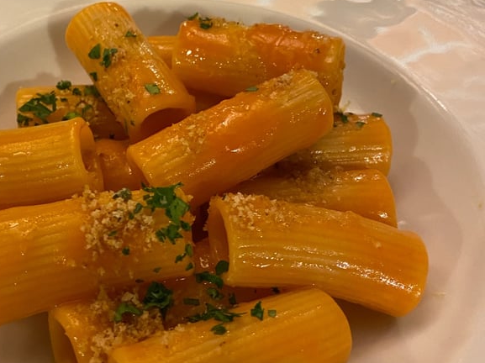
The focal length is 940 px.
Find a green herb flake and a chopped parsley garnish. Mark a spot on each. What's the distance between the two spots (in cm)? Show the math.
Green herb flake: at (158, 297), depth ≈ 18.6 cm
Chopped parsley garnish: at (170, 209), depth ≈ 18.1 cm
Offset across the image ≈ 1.8 cm
Depth offset = 18.6 − 18.1 = 0.5 cm
Distance = √(offset across the image² + depth offset²) = √(1.8² + 0.5²) = 1.9 cm
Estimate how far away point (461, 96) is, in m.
0.229
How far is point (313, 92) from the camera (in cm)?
19.8
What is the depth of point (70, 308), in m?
0.183
